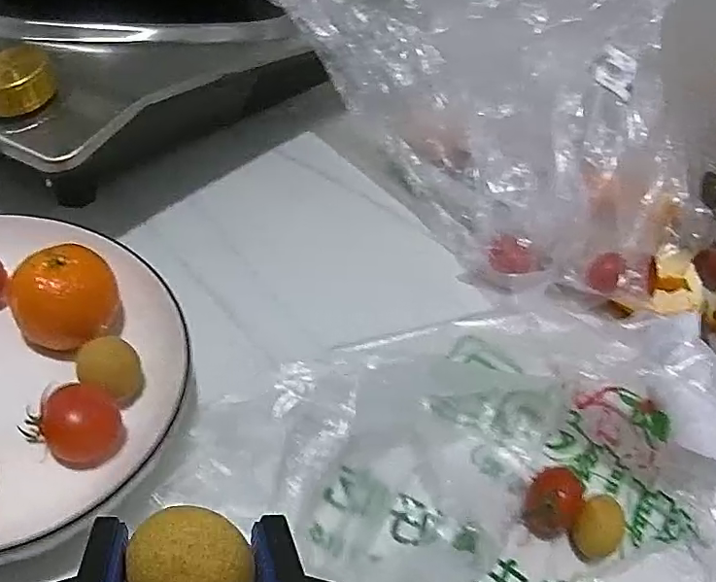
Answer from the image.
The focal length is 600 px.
Point to a tomato. If something is missing from the image, reply "NOT_FOUND".
(x=552, y=499)
What is the depth value of the plate @ (x=144, y=286)? (Unit: inches) Number only. If something is missing from the image, reply "NOT_FOUND".
9.4
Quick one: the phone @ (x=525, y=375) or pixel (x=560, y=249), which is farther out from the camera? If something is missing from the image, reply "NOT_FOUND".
NOT_FOUND
Judging by depth only, is pixel (x=392, y=350) nearer to the viewer than the yellow fruit @ (x=189, y=567)? (Y/N)
If something is missing from the image, reply "NOT_FOUND".
N.
